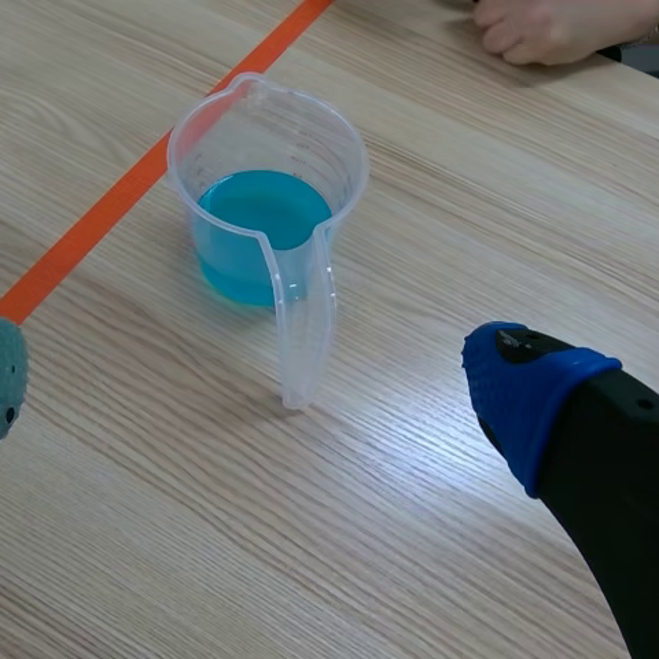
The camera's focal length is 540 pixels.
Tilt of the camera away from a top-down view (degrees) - 27°
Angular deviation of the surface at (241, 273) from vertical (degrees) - 6°
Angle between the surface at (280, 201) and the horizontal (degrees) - 32°
